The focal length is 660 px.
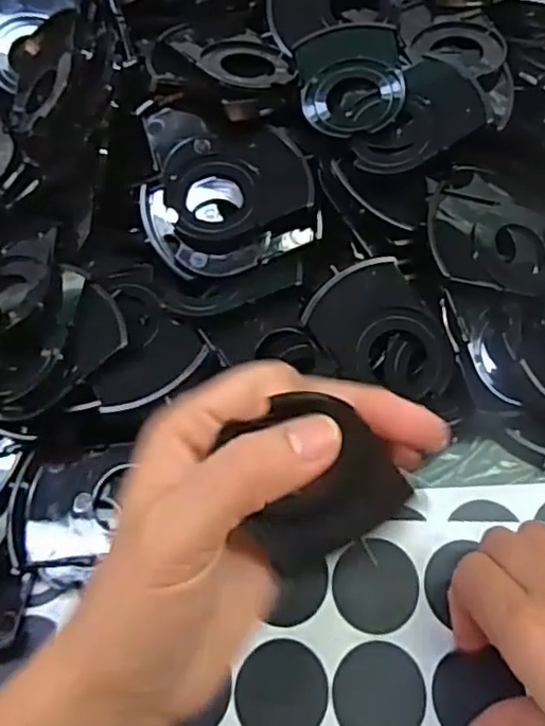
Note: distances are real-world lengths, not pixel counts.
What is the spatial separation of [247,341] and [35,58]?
22.9cm

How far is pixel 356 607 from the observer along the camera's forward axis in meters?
0.320

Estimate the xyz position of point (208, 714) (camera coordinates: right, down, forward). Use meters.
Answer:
(-0.025, 0.144, 0.307)

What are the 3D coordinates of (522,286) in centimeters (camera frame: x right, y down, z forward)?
(13.0, -4.3, 33.1)

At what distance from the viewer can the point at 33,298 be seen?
1.113 ft

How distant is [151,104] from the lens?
34.7cm

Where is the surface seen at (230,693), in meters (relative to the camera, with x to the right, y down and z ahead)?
(-0.016, 0.137, 0.311)

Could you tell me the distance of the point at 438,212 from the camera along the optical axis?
0.326 metres

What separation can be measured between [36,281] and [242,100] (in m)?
0.142

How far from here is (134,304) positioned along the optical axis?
345 mm

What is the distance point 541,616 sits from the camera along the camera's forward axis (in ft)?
0.818

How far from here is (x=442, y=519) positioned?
334mm

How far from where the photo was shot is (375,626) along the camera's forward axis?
317 mm

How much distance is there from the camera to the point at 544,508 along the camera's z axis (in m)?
0.329

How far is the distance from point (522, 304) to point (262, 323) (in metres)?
0.133
